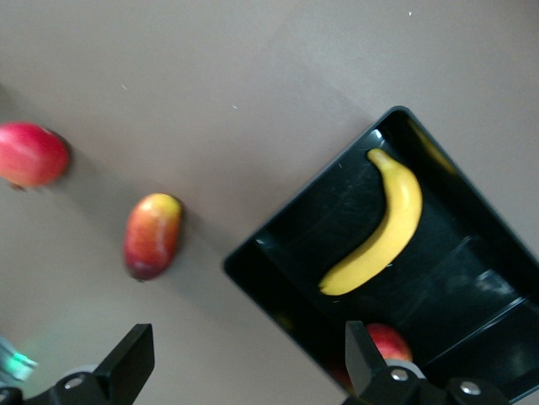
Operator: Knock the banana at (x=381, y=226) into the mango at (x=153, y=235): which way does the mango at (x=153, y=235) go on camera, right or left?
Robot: Left
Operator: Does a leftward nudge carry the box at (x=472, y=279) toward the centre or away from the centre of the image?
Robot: Toward the centre
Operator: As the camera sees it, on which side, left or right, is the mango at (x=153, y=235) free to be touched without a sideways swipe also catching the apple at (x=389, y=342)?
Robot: Left
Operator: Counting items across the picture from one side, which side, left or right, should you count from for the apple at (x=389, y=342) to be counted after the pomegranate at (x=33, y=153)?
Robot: Left
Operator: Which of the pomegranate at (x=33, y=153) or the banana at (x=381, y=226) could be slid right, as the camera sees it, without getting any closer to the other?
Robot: The banana
